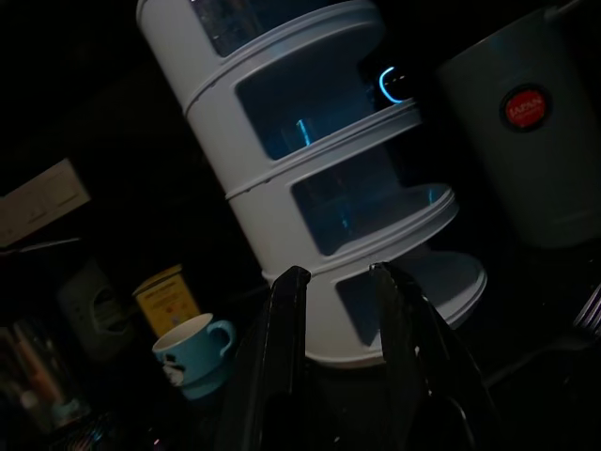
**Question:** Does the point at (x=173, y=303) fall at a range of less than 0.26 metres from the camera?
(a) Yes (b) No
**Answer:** (b)

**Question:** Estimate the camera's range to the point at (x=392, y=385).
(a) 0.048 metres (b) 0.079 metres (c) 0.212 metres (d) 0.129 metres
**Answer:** (b)

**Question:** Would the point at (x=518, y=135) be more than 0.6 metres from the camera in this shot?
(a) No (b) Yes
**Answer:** (a)

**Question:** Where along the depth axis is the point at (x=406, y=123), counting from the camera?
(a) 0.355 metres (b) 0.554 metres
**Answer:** (a)

